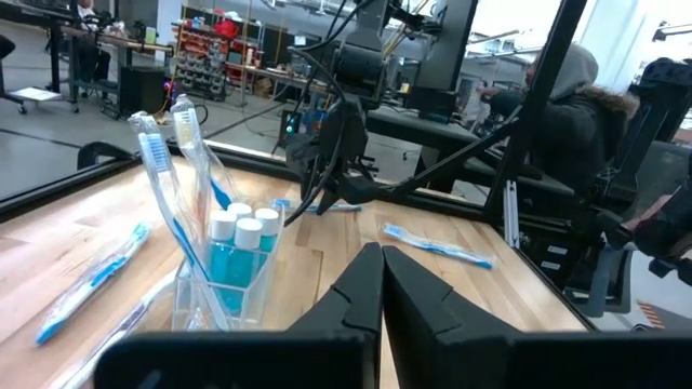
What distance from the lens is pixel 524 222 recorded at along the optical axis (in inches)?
28.70

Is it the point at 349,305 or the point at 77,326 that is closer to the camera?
the point at 349,305

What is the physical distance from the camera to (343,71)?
45.3 cm

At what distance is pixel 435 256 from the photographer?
1.744ft

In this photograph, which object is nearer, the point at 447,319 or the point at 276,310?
the point at 447,319

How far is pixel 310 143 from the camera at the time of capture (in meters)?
0.493

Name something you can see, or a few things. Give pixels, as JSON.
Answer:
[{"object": "hooded person", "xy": [562, 103]}]

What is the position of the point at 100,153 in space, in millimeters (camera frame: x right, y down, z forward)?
(-401, -70, 559)

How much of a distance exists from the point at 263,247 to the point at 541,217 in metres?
0.654

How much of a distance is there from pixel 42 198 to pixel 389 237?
17.89 inches

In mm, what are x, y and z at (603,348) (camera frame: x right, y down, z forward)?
(26, 15, 35)

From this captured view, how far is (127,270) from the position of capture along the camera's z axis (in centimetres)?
33.8

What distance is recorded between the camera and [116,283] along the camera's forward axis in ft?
1.042

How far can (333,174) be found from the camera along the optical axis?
509 mm

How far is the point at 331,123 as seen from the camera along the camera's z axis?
0.469 metres

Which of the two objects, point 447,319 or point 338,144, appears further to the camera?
point 338,144

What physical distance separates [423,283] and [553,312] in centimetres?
47.3

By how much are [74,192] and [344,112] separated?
36.0 cm
